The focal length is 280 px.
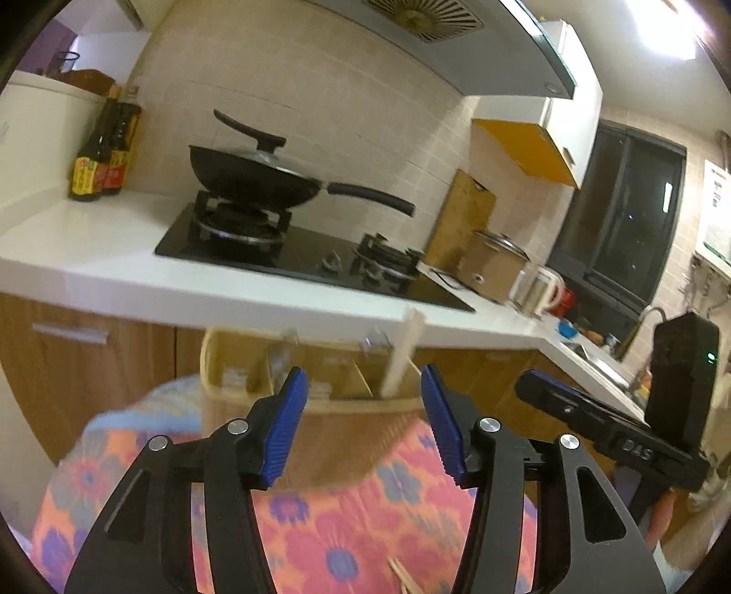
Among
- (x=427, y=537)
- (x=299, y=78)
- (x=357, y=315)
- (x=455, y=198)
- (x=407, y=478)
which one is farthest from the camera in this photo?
(x=455, y=198)

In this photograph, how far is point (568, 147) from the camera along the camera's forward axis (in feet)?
2.695

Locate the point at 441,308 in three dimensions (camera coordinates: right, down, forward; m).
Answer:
(0.176, 0.012, 0.634)

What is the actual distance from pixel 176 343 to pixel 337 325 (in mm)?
238

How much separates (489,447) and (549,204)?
5.250 feet

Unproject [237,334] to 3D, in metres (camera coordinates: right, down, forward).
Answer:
(-0.099, 0.024, 0.201)

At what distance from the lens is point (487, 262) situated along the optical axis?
1.004 meters

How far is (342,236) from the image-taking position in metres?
1.020

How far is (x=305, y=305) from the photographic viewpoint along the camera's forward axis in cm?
37.5

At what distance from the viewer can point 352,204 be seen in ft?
3.196

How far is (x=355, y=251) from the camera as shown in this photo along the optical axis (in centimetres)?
78.1

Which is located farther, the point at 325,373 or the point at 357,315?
the point at 357,315

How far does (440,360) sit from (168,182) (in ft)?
3.012

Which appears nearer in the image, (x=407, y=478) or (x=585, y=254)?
(x=407, y=478)

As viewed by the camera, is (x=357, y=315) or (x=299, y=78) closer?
(x=357, y=315)

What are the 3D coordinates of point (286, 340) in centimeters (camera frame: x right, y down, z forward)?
(-6.3, 3.0, 21.8)

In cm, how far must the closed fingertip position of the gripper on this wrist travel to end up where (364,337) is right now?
31.9

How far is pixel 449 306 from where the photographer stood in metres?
0.671

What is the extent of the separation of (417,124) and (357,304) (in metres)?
0.857

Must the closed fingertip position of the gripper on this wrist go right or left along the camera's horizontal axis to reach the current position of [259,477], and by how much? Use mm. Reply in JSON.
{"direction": "left", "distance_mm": 28}

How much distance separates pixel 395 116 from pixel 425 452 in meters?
1.031

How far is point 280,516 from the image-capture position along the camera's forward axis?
20.1 centimetres

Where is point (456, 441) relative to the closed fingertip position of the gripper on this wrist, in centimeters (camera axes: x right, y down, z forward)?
(2.7, 0.6, -5.8)

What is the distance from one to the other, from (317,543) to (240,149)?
2.003 feet

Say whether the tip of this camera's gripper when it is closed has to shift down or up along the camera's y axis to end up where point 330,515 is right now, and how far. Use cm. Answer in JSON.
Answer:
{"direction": "down", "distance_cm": 18.0}

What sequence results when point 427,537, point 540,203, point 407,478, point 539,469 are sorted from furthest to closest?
1. point 540,203
2. point 407,478
3. point 427,537
4. point 539,469

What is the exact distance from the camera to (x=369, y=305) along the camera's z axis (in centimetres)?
46.8
